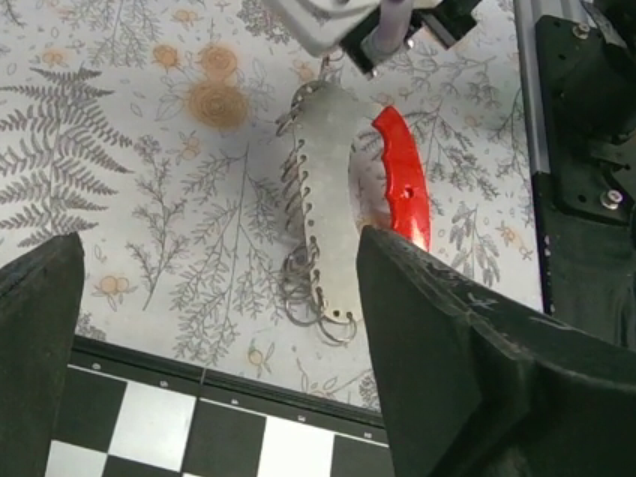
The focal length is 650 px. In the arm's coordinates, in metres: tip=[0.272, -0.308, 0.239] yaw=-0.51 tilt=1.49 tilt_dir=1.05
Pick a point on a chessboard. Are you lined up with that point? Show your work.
Chessboard: pixel (183, 441)
Going straight down, the gripper lands at: (166, 441)
Gap right in the image ≈ 0.009 m
Gap up in the image ≈ 0.000 m
Image right, in the arm's axes = (cos(yaw), sin(yaw)) = (cos(-0.51), sin(-0.51)) = (0.873, -0.488)
Image up, in the arm's axes = (-sin(yaw), cos(yaw)) = (0.488, 0.873)
Move = gap right × image right + gap up × image up = 0.009 × (0.873, -0.488) + 0.000 × (0.488, 0.873) = (0.008, -0.004) m
New position = tip + move = (0.272, -0.308) + (0.008, -0.004) = (0.280, -0.312) m
Distance to move = √(0.008² + (-0.004)²) = 0.009 m
Lined up (within 0.02 m)? 0.009 < 0.02, so yes
